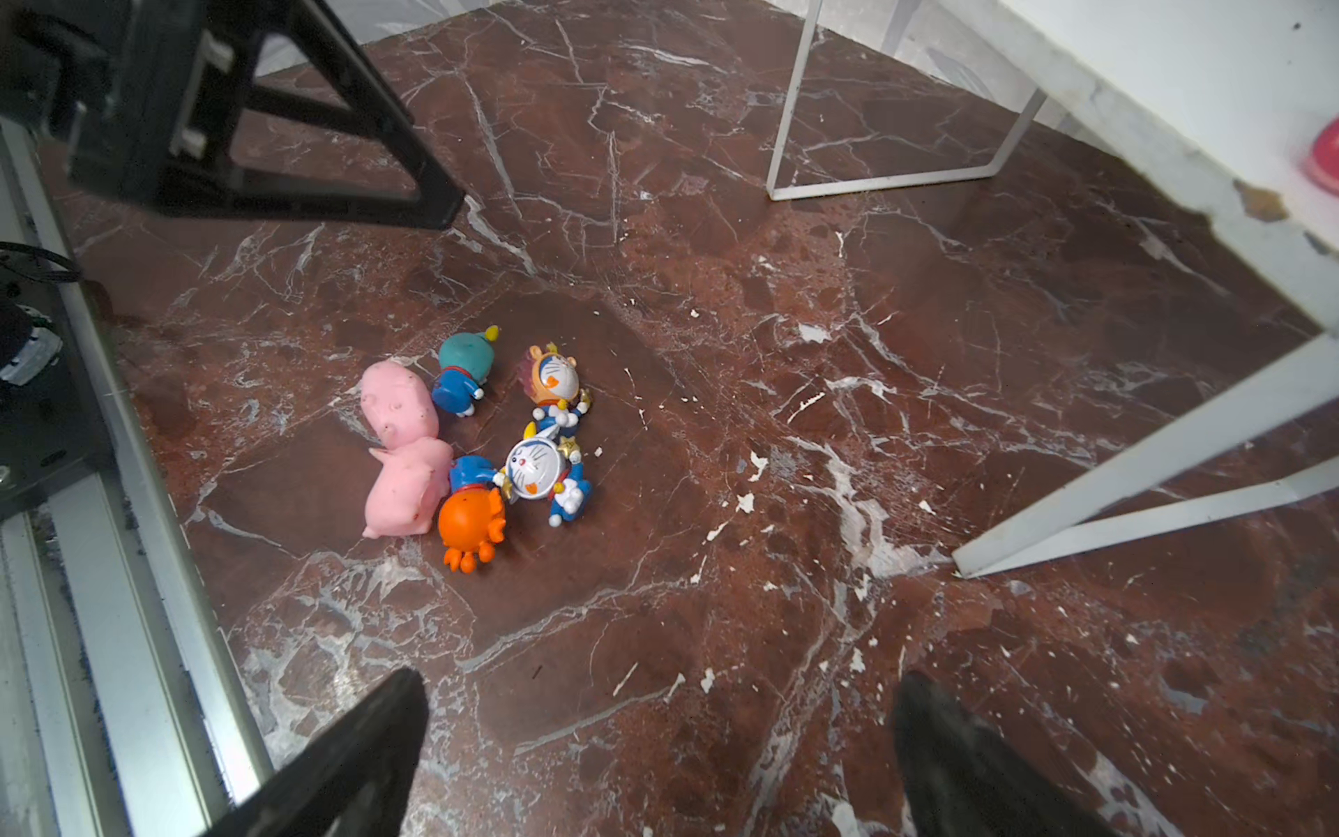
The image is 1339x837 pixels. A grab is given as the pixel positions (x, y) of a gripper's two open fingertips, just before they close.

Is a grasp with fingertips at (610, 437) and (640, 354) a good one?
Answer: No

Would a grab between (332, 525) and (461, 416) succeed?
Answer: No

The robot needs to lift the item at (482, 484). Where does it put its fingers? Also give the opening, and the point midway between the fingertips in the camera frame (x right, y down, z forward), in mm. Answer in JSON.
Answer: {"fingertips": [[507, 430], [613, 523]], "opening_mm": 78, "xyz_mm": [-49, 26, 245]}

